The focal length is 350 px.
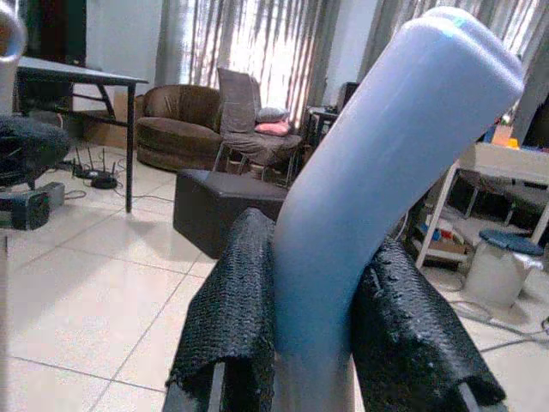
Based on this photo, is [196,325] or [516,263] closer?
[196,325]

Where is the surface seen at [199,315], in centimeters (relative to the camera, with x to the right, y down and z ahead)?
(-1.4, 2.0, 6.2)

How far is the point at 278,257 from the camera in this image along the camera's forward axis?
0.08 metres

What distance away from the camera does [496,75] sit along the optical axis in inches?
2.40

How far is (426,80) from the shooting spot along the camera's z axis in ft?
0.20

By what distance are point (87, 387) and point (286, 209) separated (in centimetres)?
92.1

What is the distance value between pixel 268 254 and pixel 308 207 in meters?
0.02

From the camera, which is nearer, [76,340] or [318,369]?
[318,369]

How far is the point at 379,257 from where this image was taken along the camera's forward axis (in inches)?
3.07

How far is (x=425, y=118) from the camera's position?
63 mm

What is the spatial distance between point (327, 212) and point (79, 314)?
43.81 inches

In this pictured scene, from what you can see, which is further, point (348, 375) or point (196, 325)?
point (348, 375)

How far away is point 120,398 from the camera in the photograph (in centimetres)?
76.8

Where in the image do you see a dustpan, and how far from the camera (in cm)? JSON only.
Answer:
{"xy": [377, 171], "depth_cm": 6.5}

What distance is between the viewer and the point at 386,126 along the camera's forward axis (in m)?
0.06

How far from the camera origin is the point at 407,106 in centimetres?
6.3

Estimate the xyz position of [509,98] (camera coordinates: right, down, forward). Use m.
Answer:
(0.043, -0.019, 0.063)

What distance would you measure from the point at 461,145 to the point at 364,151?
19mm
